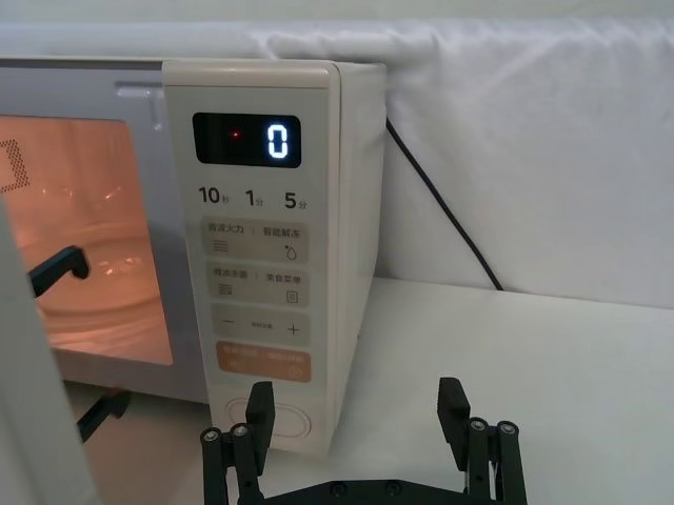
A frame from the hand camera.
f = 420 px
The camera sees the orange key at <264, 361> at a depth of 24.9cm.
From the lens, pixel <119, 443> is about 30.2cm away.
The z-distance from the camera to pixel <515, 288> is 51.2cm.
Along the camera's viewing axis, pixel <184, 422> is 32.0cm out.
Pixel <335, 306> appears at a camera distance of 22.9cm.
